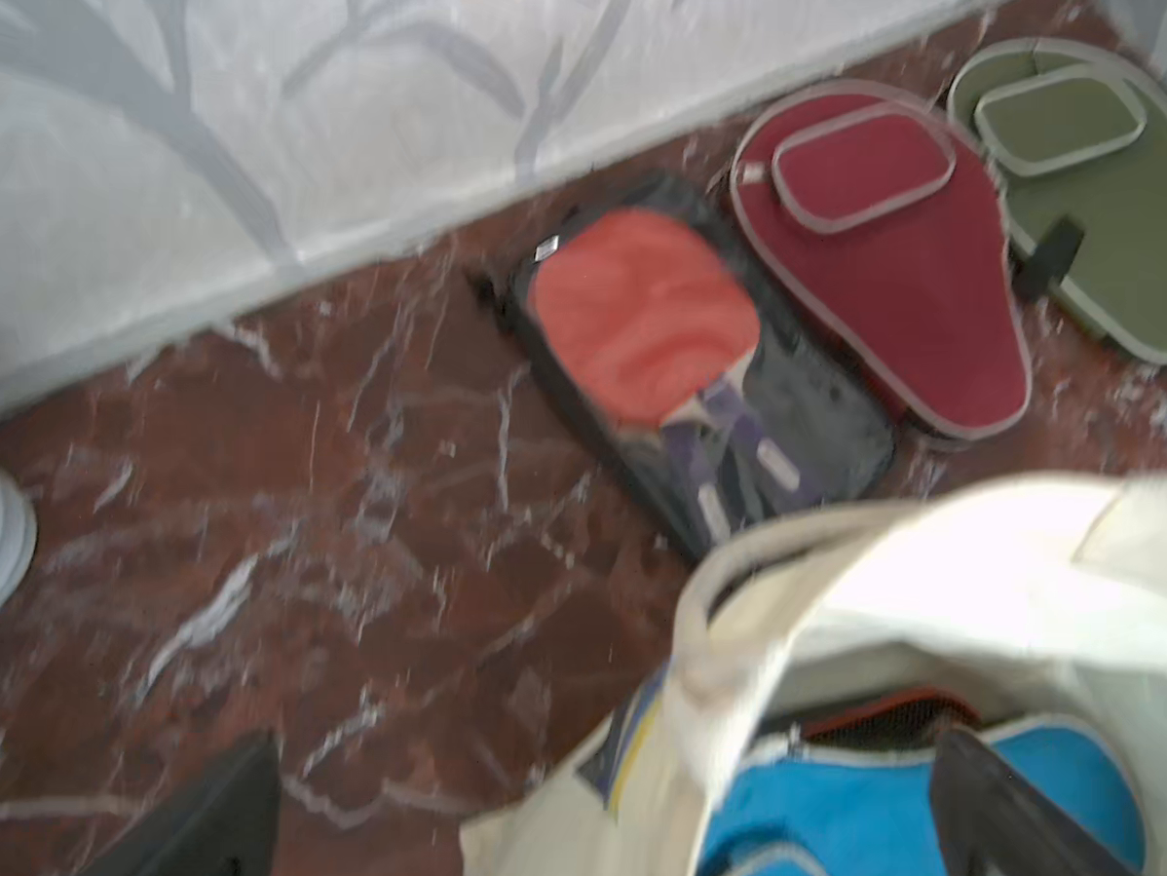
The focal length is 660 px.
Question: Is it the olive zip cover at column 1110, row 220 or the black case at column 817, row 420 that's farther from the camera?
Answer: It would be the olive zip cover.

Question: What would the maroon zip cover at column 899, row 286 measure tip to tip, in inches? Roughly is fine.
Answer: It measures roughly 11 in.

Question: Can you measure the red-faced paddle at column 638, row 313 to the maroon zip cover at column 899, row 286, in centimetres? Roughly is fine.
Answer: 19 cm

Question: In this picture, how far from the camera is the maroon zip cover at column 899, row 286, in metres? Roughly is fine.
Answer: The depth is 0.47 m.

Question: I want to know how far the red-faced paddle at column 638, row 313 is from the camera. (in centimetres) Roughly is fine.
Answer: 47 cm.

